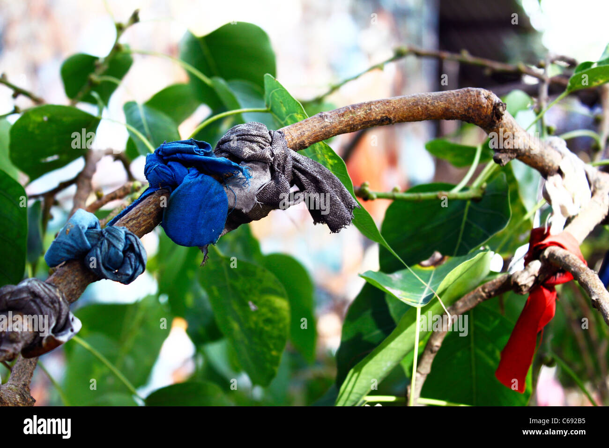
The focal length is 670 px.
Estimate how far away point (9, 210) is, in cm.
43.4
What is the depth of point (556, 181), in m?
0.480
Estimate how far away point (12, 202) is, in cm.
43.6
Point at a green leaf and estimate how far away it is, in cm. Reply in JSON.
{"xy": [316, 151], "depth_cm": 42.1}
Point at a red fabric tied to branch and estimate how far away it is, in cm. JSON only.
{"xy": [534, 311], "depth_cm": 44.4}
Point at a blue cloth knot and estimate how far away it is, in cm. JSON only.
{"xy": [190, 190], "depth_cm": 34.3}
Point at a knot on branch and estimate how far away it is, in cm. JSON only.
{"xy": [281, 180], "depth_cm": 36.4}
